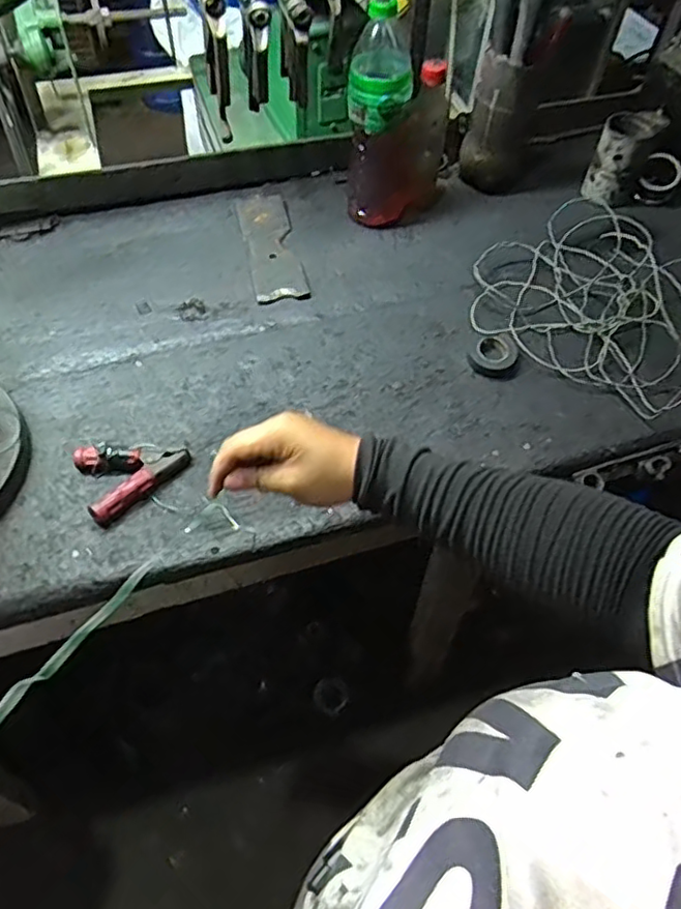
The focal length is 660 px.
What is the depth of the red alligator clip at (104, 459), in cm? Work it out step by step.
Opposite edges: (72, 461), (142, 458)
Real size ≈ 7.3 cm
Apparent size = √((142 - 72)² + (461 - 458)²) = 70 px
Depth = focal length × real size / apparent size = 660 × 7.3 / 70 = 68.8 cm
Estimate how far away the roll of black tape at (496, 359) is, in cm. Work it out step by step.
Opposite edges: (466, 357), (519, 357)
Real size ≈ 6.4 cm
Apparent size = 519 - 466 = 53 px
Depth = focal length × real size / apparent size = 660 × 6.4 / 53 = 79.7 cm
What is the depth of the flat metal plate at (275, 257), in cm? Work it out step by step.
Opposite edges: (260, 195), (284, 300)
Real size ≈ 14.8 cm
Apparent size = √((284 - 260)² + (300 - 195)²) = 108 px
Depth = focal length × real size / apparent size = 660 × 14.8 / 108 = 90.4 cm
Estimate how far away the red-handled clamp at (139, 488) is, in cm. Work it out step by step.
Opposite edges: (92, 519), (188, 450)
Real size ≈ 12.2 cm
Apparent size = √((188 - 92)² + (519 - 450)²) = 118 px
Depth = focal length × real size / apparent size = 660 × 12.2 / 118 = 68.2 cm
